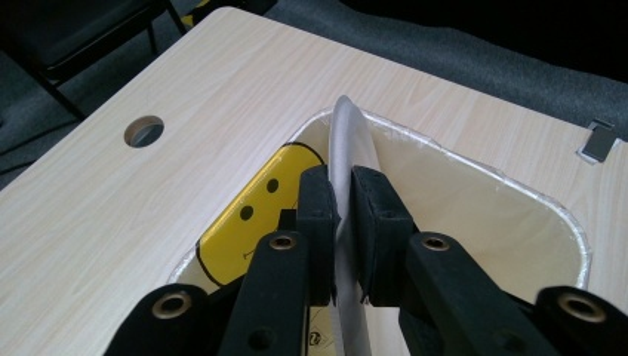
Operator: The surface at [488, 224] and the surface at [40, 141]: which is further from the camera?
Robot: the surface at [40, 141]
Operator: The surface at [122, 58] and the surface at [65, 202]: which is further from the camera?
Robot: the surface at [122, 58]
Operator: Checking: how far is the surface at [18, 101] from my camera right now?
Robot: approximately 4.5 feet
